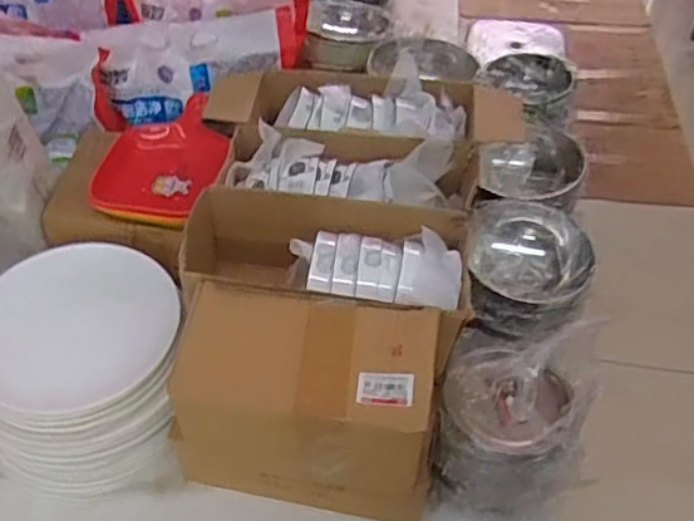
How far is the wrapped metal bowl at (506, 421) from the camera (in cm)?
73.3
